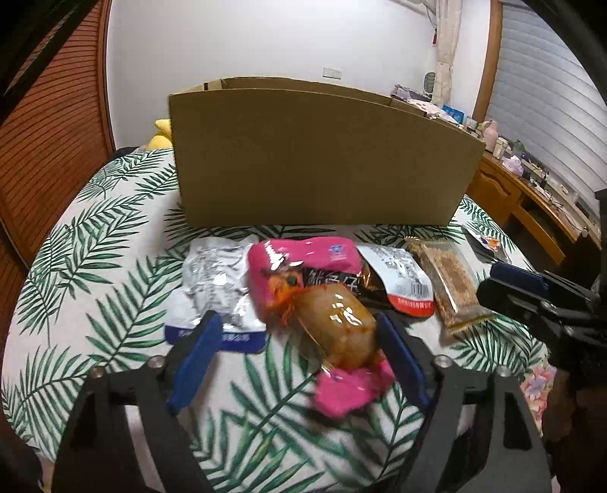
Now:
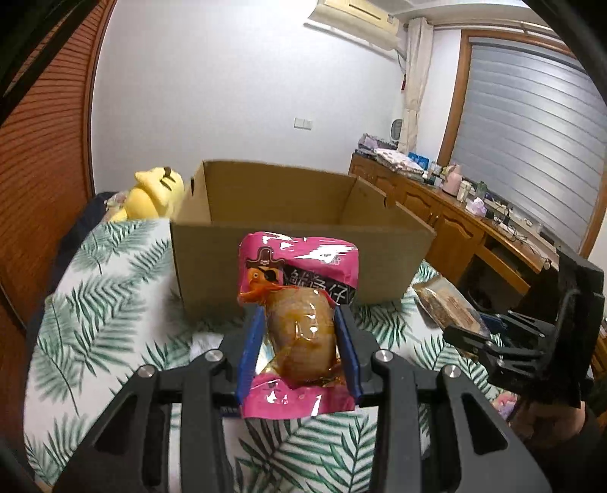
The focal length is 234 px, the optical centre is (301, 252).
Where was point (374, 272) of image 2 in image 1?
[420, 176]
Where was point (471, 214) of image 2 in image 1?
[508, 171]
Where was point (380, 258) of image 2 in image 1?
[427, 158]
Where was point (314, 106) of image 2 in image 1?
[342, 56]
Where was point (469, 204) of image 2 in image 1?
[505, 161]
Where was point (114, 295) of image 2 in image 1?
[113, 214]
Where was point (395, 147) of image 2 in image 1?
[429, 99]
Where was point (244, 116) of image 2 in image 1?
[269, 67]
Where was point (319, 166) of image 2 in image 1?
hidden
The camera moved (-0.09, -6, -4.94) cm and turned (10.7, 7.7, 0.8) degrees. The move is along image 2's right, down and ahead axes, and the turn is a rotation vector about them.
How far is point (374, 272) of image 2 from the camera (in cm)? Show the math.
In image 1: (420, 176)
Lens distortion: too large to triangulate
Estimated depth ~ 27.1 cm
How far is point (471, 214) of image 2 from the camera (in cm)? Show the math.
In image 1: (508, 171)
Lens distortion: too large to triangulate
Estimated depth ~ 116.5 cm
